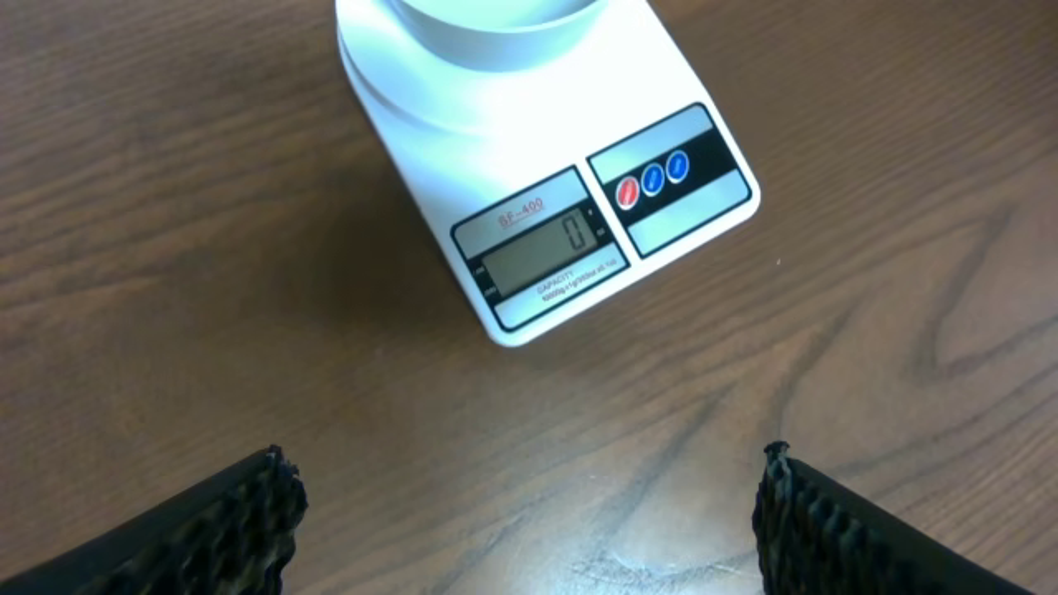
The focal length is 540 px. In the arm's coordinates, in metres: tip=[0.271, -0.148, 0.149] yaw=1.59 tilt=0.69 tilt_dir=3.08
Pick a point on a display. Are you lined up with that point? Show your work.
Display: at (559, 240)
Spot straight below the gripper: (506, 449)
Offset right in the picture ~ 0.022 m
Offset up in the picture ~ 0.095 m
Picture right, in the arm's axes = (cos(yaw), sin(yaw)) = (cos(1.59), sin(1.59)) = (-0.019, 1.000)
Picture up, in the arm's axes = (-sin(yaw), cos(yaw)) = (-1.000, -0.019)
Move = offset right * picture right + offset up * picture up = 0.022 * (-0.019, 1.000) + 0.095 * (-1.000, -0.019) = (-0.095, 0.020) m
Target = tip + move = (0.271, -0.148) + (-0.095, 0.020) = (0.176, -0.128) m
Distance to move = sqrt((-0.095)**2 + 0.020**2) = 0.097 m
Lined up (within 0.02 m)? 0.097 >= 0.02, so no
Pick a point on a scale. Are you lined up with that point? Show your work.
Scale: at (552, 131)
Spot straight below the gripper: (506, 449)
Offset right in the picture ~ 0.018 m
Offset up in the picture ~ 0.147 m
Picture right, in the arm's axes = (cos(yaw), sin(yaw)) = (cos(1.59), sin(1.59)) = (-0.019, 1.000)
Picture up, in the arm's axes = (-sin(yaw), cos(yaw)) = (-1.000, -0.019)
Move = offset right * picture right + offset up * picture up = 0.018 * (-0.019, 1.000) + 0.147 * (-1.000, -0.019) = (-0.147, 0.015) m
Target = tip + move = (0.271, -0.148) + (-0.147, 0.015) = (0.124, -0.133) m
Distance to move = sqrt((-0.147)**2 + 0.015**2) = 0.148 m
Lined up (within 0.02 m)? 0.148 >= 0.02, so no
